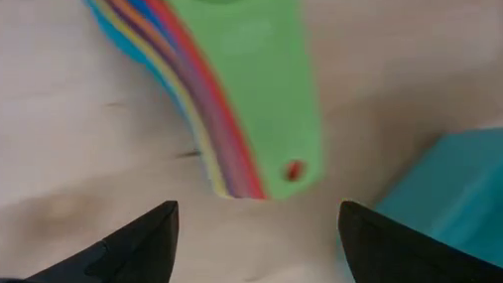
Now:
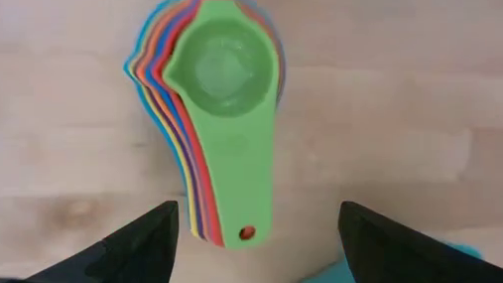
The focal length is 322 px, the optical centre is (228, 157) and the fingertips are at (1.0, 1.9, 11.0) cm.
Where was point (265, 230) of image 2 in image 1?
[318, 163]
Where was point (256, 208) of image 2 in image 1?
[301, 133]
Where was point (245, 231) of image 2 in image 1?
[294, 169]
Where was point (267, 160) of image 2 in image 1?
[302, 57]
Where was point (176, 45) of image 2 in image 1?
out of view
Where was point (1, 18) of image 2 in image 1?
out of view
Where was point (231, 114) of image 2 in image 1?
out of view
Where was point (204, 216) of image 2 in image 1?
[233, 162]
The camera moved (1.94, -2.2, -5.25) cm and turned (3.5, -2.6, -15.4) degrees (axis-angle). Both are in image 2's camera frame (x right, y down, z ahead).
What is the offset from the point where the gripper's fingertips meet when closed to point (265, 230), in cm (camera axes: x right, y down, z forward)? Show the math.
In image 1: (318, 163)
Lens distortion: small
Without the rotation = (318, 163) rotated by (-3.5, 2.6, 15.4) degrees = (327, 209)
Shift in x = 327 - 265 = 62 px
Pixels from centre = 327 - 228 = 99 px
Depth = (focal length * move right - pixels from centre * move ahead) / shift = (322 * 1.94 - 99 * (-5.25)) / 62 = (624.68 - (-519.75)) / 62 = 1144.43 / 62 = 18.5 cm
Right of the camera = (x - centre x) * depth / focal length = (265 - 228) * 18.5 / 322 = 2.1 cm
Down from the camera = (y - centre y) * depth / focal length = (230 - 157) * 18.5 / 322 = 4.2 cm
From the fingertips = (right, down, depth) - fingertips = (2.1, 4.2, 18.5) - (1.0, 1.9, 11.0) = (1.1, 2.3, 7.5) cm
Is that point where the fingertips would close? no
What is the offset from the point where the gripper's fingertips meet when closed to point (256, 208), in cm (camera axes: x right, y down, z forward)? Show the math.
In image 1: (301, 133)
Lens distortion: small
Without the rotation = (301, 133) rotated by (-3.5, 2.6, 15.4) degrees = (317, 175)
Shift in x = 317 - 256 = 61 px
Pixels from centre = 317 - 228 = 89 px
Depth = (focal length * move right - pixels from centre * move ahead) / shift = (322 * 1.94 - 89 * (-5.25)) / 61 = (624.68 - (-467.25)) / 61 = 1091.93 / 61 = 17.9 cm
Right of the camera = (x - centre x) * depth / focal length = (256 - 228) * 17.9 / 322 = 1.6 cm
Down from the camera = (y - centre y) * depth / focal length = (208 - 157) * 17.9 / 322 = 2.8 cm
From the fingertips = (right, down, depth) - fingertips = (1.6, 2.8, 17.9) - (1.0, 1.9, 11.0) = (0.6, 0.9, 6.9) cm
Is that point where the fingertips would close? no
